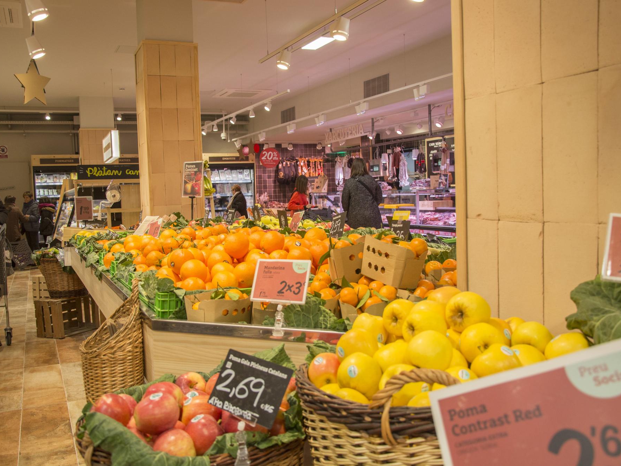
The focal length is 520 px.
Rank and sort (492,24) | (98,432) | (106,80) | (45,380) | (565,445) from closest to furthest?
(565,445), (98,432), (492,24), (45,380), (106,80)

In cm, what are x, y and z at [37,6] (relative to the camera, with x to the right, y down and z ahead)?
(-236, -195, 439)

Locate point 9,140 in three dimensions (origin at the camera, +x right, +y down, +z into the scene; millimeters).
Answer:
(-8712, -2682, 14707)

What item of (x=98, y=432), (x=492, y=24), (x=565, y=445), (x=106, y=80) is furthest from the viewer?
(x=106, y=80)

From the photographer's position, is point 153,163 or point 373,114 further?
point 373,114

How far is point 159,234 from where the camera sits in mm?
4138

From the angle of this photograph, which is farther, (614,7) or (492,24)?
(492,24)

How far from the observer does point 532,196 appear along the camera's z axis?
63.6 inches

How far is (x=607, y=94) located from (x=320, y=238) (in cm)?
178

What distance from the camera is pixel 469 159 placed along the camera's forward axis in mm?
1812

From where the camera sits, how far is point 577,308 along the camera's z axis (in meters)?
1.20

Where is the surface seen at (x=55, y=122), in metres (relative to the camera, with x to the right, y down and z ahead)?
(-7.41, -3.19, 14.78)

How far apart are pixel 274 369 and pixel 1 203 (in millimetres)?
4944

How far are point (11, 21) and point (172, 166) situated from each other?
121 inches

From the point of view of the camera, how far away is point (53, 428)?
10.5 feet

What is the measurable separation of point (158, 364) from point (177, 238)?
136 cm

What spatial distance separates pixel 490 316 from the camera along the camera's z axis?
152cm

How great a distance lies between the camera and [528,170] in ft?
5.30

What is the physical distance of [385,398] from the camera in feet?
3.12

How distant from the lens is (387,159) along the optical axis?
38.1 feet

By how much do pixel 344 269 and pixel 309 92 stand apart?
36.2ft

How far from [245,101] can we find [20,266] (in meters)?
7.00
